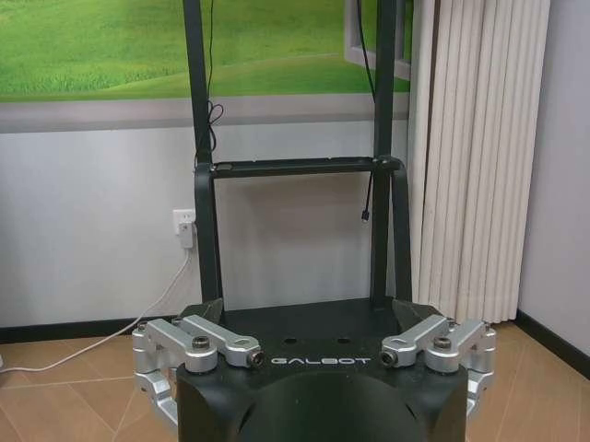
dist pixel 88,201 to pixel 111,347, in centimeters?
~47.6 cm

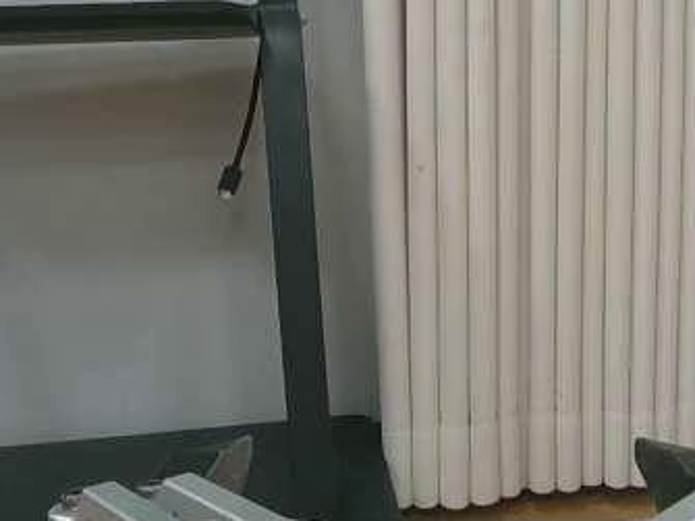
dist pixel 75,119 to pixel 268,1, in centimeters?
~28.9 cm

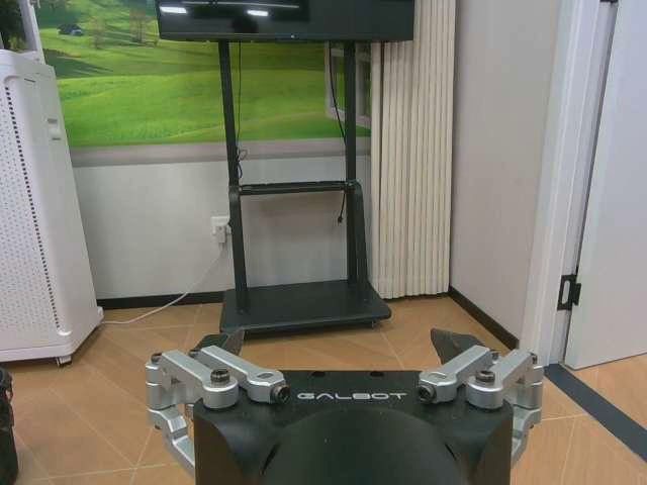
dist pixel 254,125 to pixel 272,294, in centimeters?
~76.3 cm

